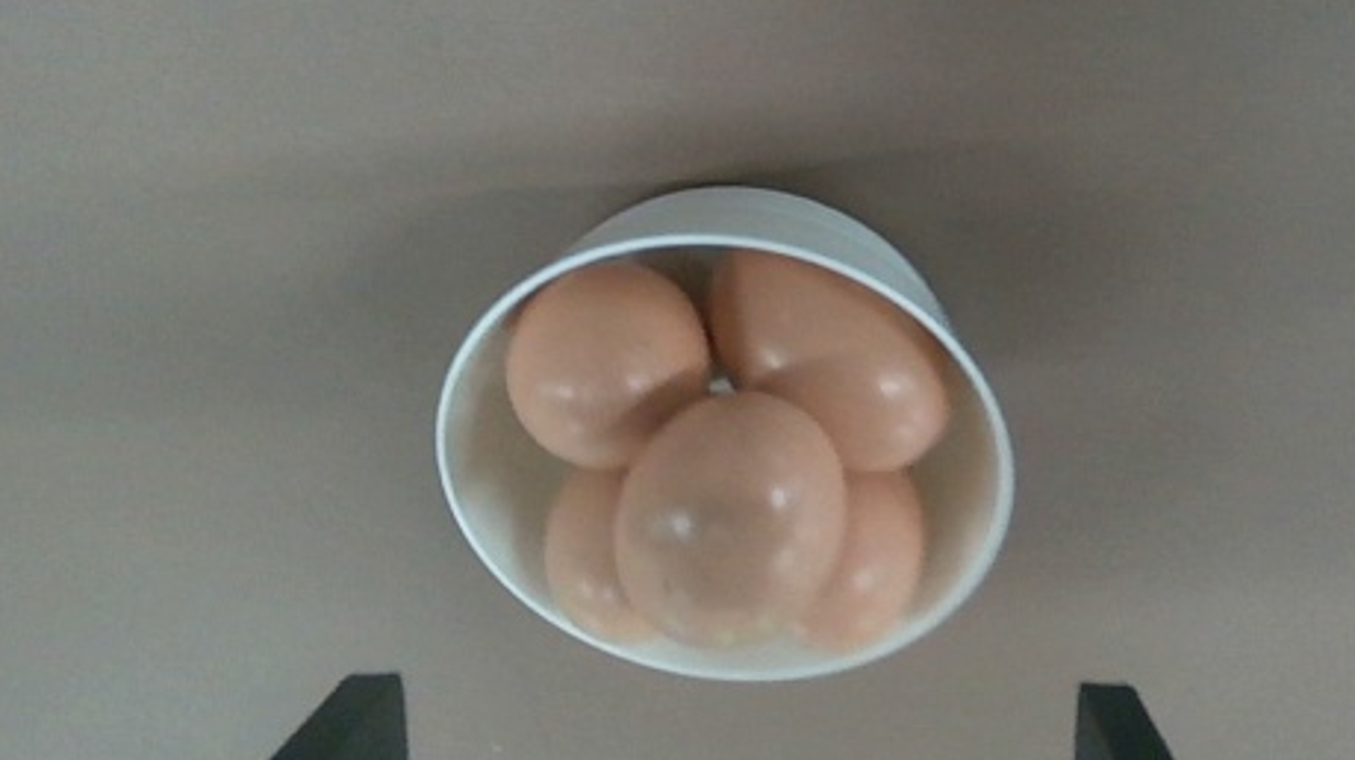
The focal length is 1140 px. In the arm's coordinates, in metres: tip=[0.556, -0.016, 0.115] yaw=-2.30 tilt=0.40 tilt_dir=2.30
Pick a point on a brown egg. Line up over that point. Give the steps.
Brown egg: pixel (731, 519)
Where the gripper would land: (777, 480)
Offset right in the image ≈ -0.008 m
Offset up in the image ≈ -0.005 m
Image right, in the arm's axes = (cos(yaw), sin(yaw)) = (cos(-2.30), sin(-2.30)) = (-0.666, -0.746)
Image up, in the arm's axes = (-sin(yaw), cos(yaw)) = (0.746, -0.666)
Move = offset right · image right + offset up · image up = -0.008 · (-0.666, -0.746) + (-0.005) · (0.746, -0.666) = (0.002, 0.009) m
New position = tip + move = (0.556, -0.016) + (0.002, 0.009) = (0.558, -0.007) m
Distance to move = √(0.002² + 0.009²) = 0.009 m
Lined up before the move (within 0.02 m)? 0.009 < 0.02, so yes
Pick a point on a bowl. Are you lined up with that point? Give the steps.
Bowl: pixel (502, 481)
Where the gripper would land: (777, 480)
Offset right in the image ≈ -0.065 m
Offset up in the image ≈ -0.030 m
Image right, in the arm's axes = (cos(yaw), sin(yaw)) = (cos(-2.30), sin(-2.30)) = (-0.666, -0.746)
Image up, in the arm's axes = (-sin(yaw), cos(yaw)) = (0.746, -0.666)
Move = offset right · image right + offset up · image up = -0.065 · (-0.666, -0.746) + (-0.030) · (0.746, -0.666) = (0.021, 0.068) m
New position = tip + move = (0.556, -0.016) + (0.021, 0.068) = (0.577, 0.052) m
Distance to move = √(0.021² + 0.068²) = 0.071 m
Lined up (within 0.02 m)? 0.071 ≥ 0.02, so no
